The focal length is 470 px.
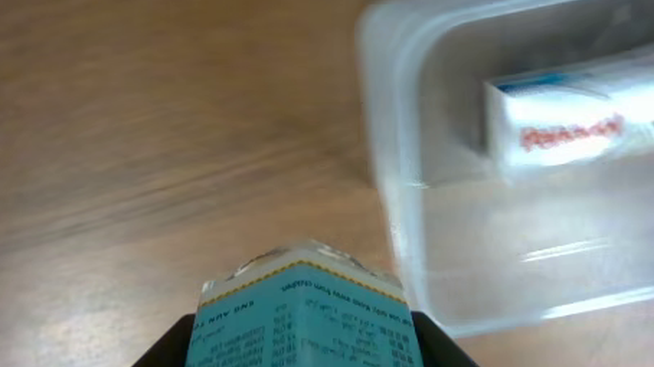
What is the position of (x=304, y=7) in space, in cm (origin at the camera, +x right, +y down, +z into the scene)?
(-1.1, -8.5, 22.2)

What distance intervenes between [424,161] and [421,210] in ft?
0.10

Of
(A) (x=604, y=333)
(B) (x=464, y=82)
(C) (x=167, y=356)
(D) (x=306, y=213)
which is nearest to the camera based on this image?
(C) (x=167, y=356)

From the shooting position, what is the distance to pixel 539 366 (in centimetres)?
35.6

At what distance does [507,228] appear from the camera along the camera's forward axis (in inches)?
11.62

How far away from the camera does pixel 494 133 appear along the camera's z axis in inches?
9.53

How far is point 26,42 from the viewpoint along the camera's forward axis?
213 mm

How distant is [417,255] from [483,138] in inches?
3.26

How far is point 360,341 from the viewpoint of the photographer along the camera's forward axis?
7.3cm

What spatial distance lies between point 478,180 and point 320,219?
96mm

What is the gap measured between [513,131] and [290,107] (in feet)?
0.36

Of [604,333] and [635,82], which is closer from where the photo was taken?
[635,82]

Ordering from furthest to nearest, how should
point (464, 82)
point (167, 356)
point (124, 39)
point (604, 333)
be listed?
point (604, 333) > point (464, 82) > point (124, 39) > point (167, 356)

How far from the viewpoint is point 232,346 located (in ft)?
0.24

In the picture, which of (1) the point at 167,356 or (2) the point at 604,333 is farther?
(2) the point at 604,333

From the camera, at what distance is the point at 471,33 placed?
9.35 inches

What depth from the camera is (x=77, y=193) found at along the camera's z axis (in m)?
0.25

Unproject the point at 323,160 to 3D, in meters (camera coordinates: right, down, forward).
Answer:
(-0.002, -0.013, 0.259)

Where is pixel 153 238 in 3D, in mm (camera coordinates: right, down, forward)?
(-101, 32, 268)

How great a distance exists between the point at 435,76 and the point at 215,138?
120mm

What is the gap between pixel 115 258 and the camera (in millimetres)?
270

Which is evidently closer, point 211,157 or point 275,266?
point 275,266

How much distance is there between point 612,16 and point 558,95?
6.3 cm
